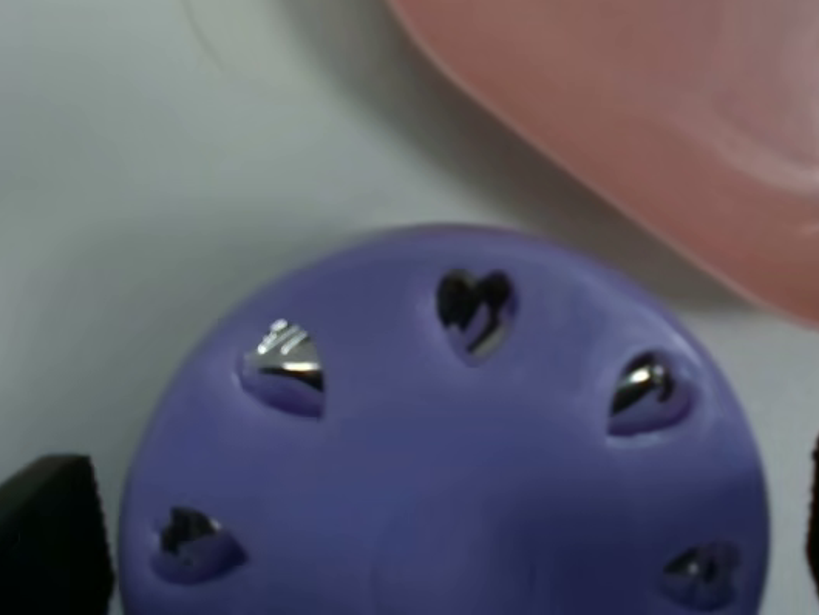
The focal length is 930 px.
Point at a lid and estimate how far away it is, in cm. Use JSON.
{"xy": [447, 529], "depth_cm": 10.1}
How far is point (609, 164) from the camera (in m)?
0.150
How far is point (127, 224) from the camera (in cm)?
14.5
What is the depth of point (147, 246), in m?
0.145
